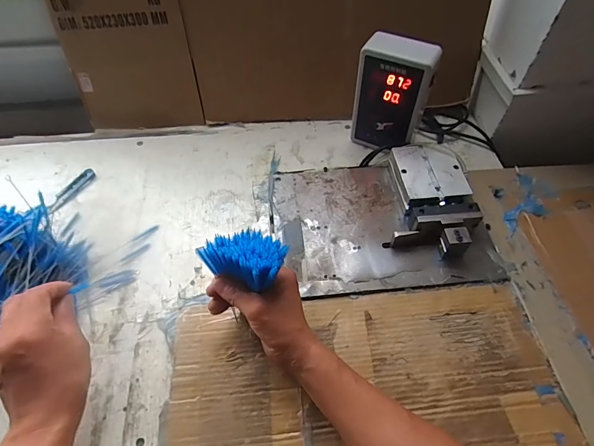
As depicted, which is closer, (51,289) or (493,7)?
(51,289)

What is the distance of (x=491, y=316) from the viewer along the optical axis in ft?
1.551

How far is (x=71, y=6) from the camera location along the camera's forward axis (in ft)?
2.013

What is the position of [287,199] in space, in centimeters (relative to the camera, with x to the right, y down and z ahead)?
(-1.4, -3.8, 58.4)

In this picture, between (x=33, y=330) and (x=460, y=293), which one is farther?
(x=460, y=293)

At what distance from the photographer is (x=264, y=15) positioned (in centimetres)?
63.7

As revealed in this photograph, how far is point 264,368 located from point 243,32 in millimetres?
560

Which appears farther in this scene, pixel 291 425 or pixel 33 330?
pixel 291 425

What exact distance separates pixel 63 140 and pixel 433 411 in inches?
29.75

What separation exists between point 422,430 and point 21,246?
504mm

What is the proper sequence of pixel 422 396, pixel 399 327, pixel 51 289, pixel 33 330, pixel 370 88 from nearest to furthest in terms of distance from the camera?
pixel 33 330
pixel 51 289
pixel 422 396
pixel 399 327
pixel 370 88

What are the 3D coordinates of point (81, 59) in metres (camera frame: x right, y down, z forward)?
(-0.389, -0.295, 0.662)

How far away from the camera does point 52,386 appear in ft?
1.068

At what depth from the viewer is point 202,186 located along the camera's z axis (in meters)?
0.622

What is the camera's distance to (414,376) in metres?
0.428

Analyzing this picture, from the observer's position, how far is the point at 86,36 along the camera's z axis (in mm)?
639

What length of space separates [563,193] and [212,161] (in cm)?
60.8

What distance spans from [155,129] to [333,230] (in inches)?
16.28

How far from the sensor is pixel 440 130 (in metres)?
0.681

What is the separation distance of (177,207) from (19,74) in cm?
46.7

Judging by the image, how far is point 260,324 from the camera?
0.375 m

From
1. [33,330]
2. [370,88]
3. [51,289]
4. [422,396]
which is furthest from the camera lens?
[370,88]

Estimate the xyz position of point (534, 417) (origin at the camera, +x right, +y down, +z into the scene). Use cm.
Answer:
(26.7, 21.9, 40.5)
